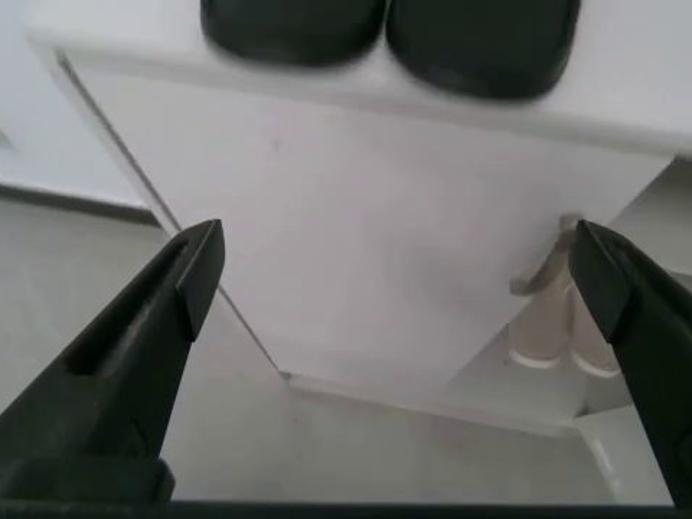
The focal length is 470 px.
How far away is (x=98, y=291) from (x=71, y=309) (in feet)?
0.241

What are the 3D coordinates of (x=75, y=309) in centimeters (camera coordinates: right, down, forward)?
(-57.6, 10.6, 103.4)

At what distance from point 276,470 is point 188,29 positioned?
2.662ft

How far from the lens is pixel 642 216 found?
1.509 feet

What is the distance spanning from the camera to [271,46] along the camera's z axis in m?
0.221

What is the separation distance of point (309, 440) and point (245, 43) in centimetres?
79.2

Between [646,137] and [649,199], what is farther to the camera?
[649,199]

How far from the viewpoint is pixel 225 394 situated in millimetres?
942

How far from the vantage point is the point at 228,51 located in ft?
0.740

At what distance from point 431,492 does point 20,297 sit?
94.6 cm

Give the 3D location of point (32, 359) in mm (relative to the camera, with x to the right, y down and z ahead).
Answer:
(-638, 205, 989)

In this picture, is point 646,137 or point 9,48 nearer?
point 646,137

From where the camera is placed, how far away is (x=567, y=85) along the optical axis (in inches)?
9.23

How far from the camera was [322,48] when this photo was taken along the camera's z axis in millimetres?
222

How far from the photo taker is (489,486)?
0.840 m

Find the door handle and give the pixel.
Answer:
[544, 274]

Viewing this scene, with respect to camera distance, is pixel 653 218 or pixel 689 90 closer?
pixel 689 90

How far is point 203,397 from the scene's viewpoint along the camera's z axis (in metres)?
0.942
